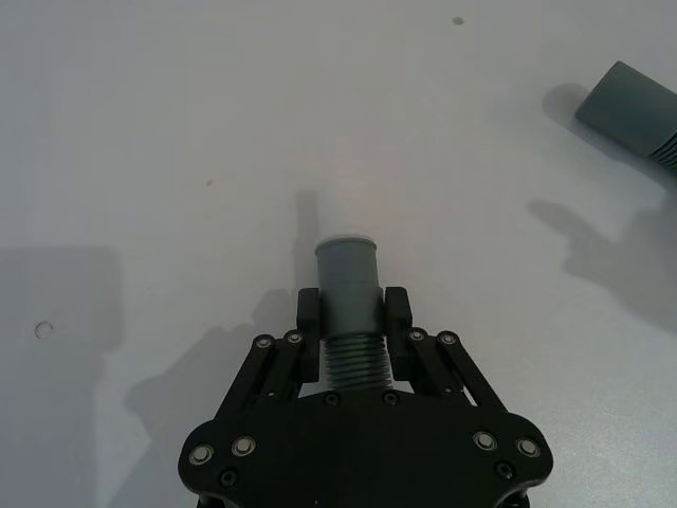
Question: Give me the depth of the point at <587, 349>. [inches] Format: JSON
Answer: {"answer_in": 6.8}

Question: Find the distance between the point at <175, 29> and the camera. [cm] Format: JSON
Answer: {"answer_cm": 22.2}

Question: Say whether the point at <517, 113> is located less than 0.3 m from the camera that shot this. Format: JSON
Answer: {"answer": true}

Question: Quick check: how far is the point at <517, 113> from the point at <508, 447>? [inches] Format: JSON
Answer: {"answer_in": 6.6}

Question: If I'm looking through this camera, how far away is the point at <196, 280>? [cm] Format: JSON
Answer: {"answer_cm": 18.5}

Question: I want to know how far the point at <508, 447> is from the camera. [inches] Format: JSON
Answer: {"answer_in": 3.7}

